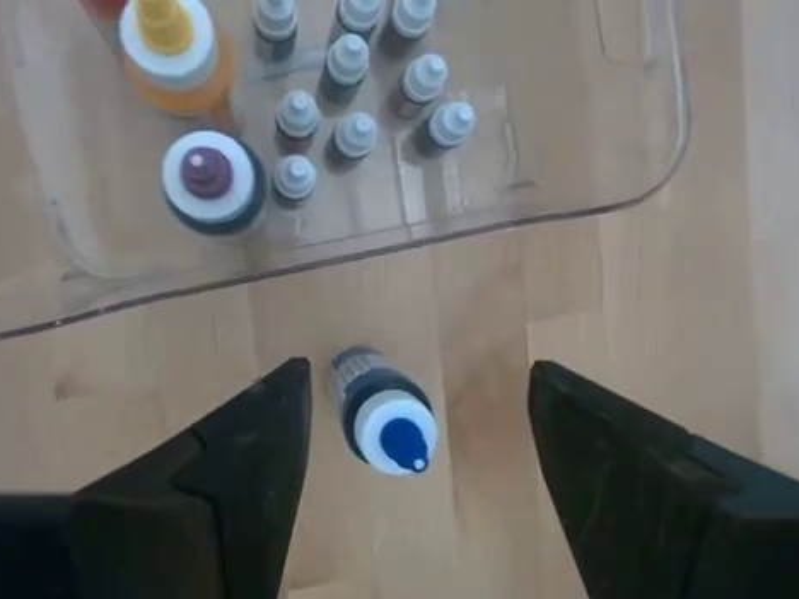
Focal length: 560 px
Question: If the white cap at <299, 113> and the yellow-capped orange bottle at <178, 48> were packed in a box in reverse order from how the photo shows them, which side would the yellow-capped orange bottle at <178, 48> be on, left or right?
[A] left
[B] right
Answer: B

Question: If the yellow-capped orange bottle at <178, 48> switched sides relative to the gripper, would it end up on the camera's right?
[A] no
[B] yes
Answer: B

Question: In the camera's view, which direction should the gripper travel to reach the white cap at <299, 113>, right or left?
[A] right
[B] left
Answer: B

